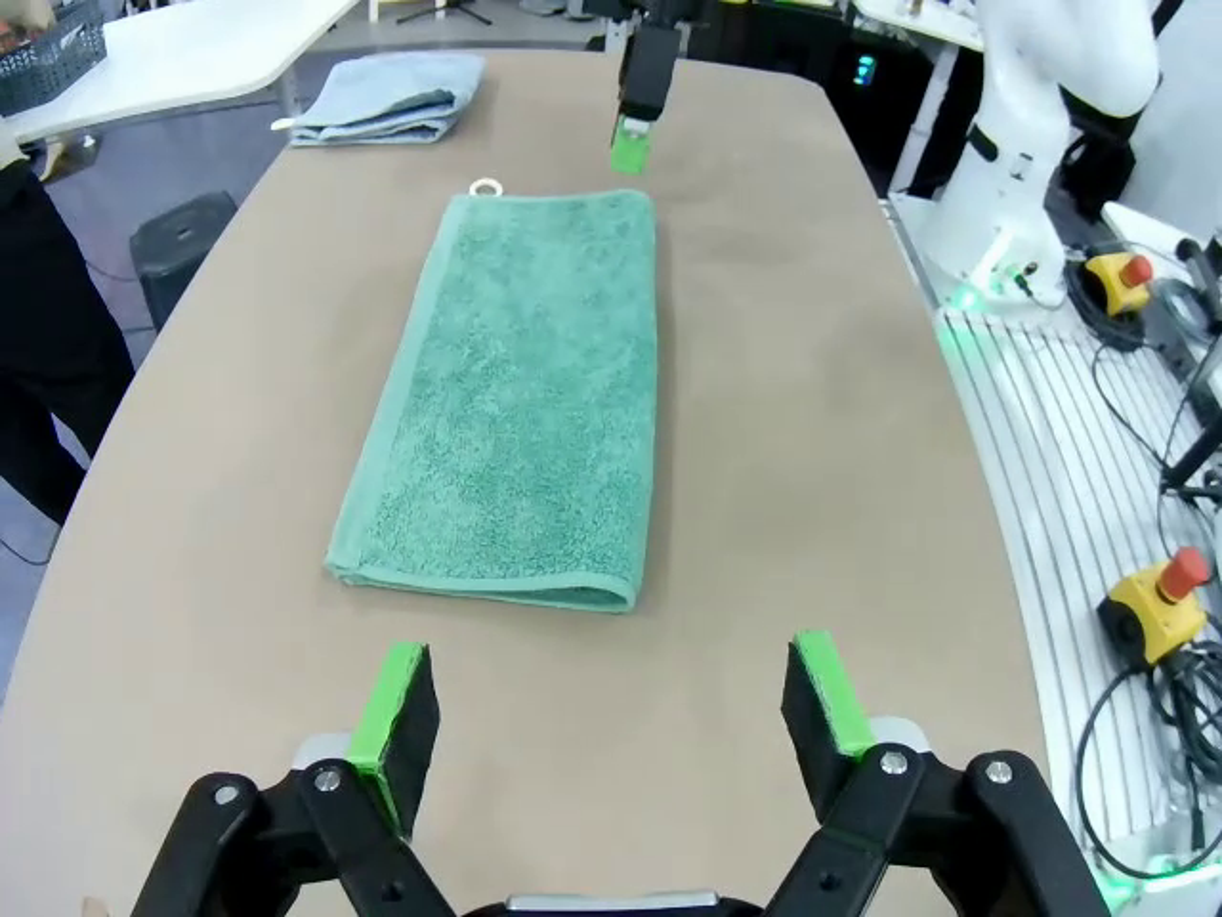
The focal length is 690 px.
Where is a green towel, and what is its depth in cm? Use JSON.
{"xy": [503, 486], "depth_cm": 38.5}
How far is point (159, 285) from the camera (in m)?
1.176
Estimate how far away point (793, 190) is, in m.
0.599
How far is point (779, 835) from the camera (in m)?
0.285
